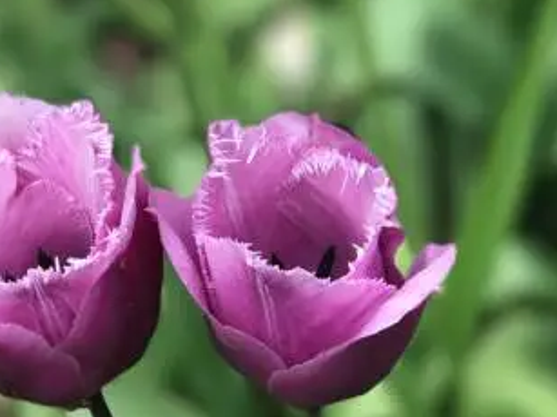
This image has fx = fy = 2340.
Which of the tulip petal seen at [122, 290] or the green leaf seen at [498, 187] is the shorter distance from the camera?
the tulip petal
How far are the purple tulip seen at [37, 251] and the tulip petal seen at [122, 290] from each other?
roughly 27 mm
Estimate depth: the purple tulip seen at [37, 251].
roughly 486 mm
